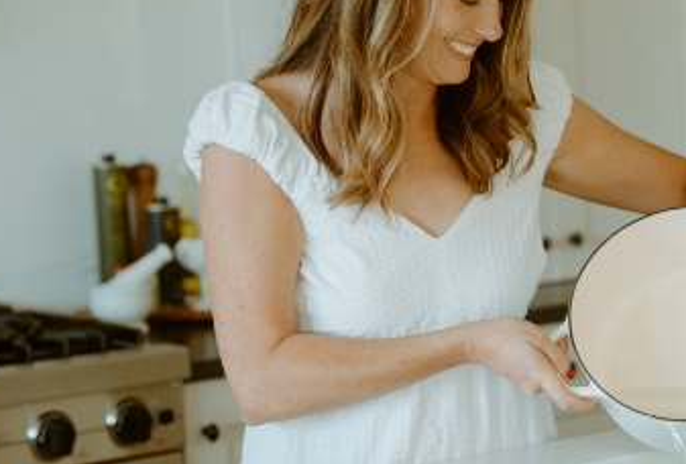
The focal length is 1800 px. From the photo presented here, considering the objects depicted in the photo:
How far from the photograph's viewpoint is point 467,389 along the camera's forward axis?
2.05 m

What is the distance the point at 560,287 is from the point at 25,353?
1067 millimetres

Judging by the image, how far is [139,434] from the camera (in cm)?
273

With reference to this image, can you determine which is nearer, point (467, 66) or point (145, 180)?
point (467, 66)

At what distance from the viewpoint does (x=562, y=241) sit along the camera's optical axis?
3376mm

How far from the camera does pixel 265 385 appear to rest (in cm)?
191

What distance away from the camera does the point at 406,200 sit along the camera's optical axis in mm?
2051

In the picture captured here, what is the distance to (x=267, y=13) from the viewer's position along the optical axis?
3276mm

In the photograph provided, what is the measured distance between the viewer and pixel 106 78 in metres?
3.33

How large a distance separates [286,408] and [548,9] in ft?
5.21

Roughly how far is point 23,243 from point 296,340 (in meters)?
1.47

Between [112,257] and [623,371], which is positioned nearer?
[623,371]

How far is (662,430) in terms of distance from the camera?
5.62ft

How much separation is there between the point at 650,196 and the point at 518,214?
27 cm

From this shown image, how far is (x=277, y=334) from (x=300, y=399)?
0.07 metres

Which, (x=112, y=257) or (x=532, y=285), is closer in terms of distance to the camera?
(x=532, y=285)

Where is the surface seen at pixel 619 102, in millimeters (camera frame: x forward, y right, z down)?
(3434, 534, -249)

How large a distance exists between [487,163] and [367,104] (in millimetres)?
181

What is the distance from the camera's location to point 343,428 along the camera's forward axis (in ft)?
6.60

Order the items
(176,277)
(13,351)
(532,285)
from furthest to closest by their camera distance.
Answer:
(176,277) > (13,351) > (532,285)

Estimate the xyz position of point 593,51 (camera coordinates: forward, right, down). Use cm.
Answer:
(339, 48, -34)

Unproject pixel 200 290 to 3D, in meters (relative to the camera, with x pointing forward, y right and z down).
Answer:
(3.16, -0.25, 0.10)

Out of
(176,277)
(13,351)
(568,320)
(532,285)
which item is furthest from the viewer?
(176,277)
